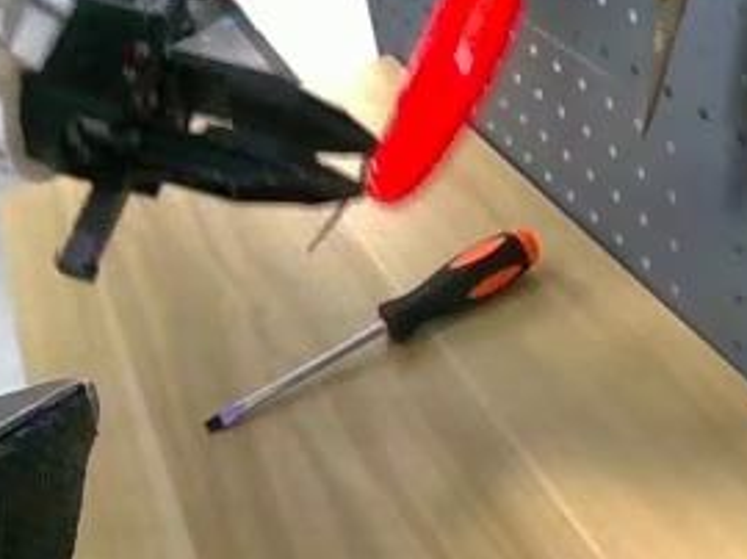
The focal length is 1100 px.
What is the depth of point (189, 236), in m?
0.641
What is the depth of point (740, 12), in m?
0.359
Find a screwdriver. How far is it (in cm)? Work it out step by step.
Location: (502, 258)
Edges: (205, 426), (534, 243)
Size in pixels = √((534 - 205)² + (426 - 243)²) = 376 px
True size ≈ 17.9 cm
Depth = focal length · true size / size in pixels = 1100 · 17.9 / 376 = 52.4 cm
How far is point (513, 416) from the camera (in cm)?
46.9
